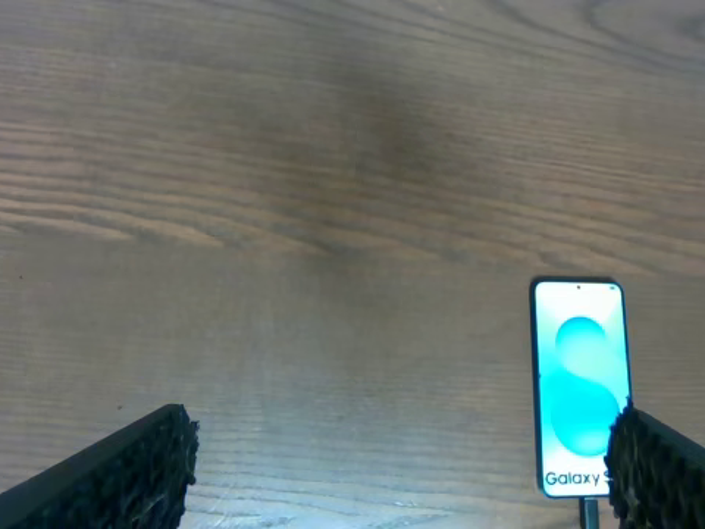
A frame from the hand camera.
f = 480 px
| the phone tip-to-tip length | 16 cm |
